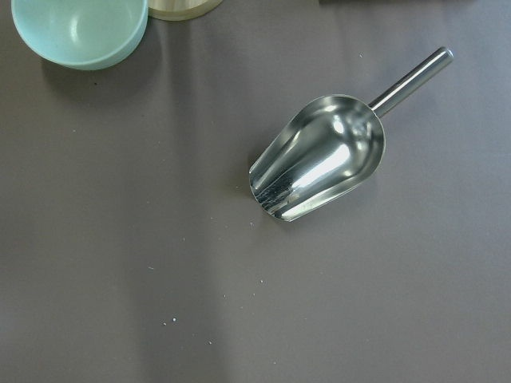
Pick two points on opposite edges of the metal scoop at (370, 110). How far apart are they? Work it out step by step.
Real size ≈ 24.0 cm
Endpoints: (262, 207), (443, 47)
Apparent size = √((443 − 262)² + (207 − 47)²) = 242 px
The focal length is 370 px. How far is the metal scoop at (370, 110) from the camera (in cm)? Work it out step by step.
Distance from the camera = focal length × real size ÷ apparent size = 370 × 24.0 ÷ 242 = 36.7 cm
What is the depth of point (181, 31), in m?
0.42
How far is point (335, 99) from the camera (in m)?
0.38
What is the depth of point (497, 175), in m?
0.41
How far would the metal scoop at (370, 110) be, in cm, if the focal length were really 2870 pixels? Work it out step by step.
Distance from the camera = focal length × real size ÷ apparent size = 2870 × 24.0 ÷ 242 = 284.6 cm
